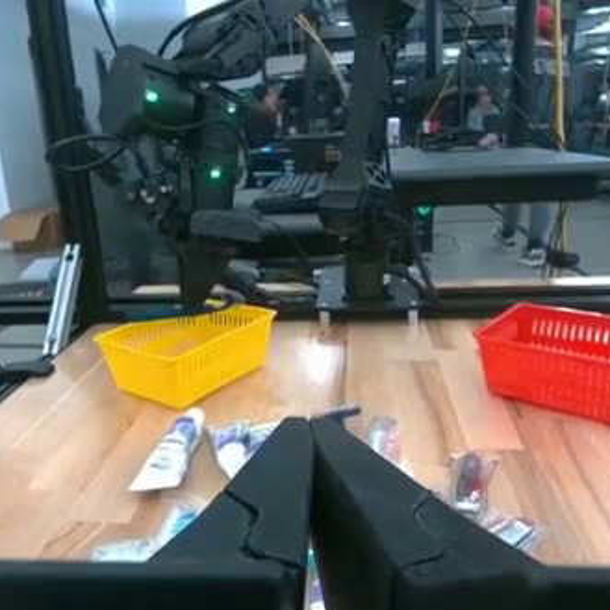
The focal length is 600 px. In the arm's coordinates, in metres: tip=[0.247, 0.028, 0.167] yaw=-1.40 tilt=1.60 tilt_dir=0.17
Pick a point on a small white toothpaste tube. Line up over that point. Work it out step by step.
Small white toothpaste tube: at (164, 471)
Going straight down, the gripper lands: below the image
Offset right in the image ≈ -0.090 m
Offset up in the image ≈ 0.272 m
Image right, in the arm's axes = (cos(yaw), sin(yaw)) = (cos(-1.40), sin(-1.40)) = (0.170, -0.985)
Image up, in the arm's axes = (-sin(yaw), cos(yaw)) = (0.985, 0.170)
Move = offset right × image right + offset up × image up = -0.090 × (0.170, -0.985) + 0.272 × (0.985, 0.170) = (0.253, 0.135) m
New position = tip + move = (0.247, 0.028) + (0.253, 0.135) = (0.500, 0.163) m
Distance to move = √(0.253² + 0.135²) = 0.287 m
Lined up already (within 0.02 m)? 0.287 ≥ 0.02, so no
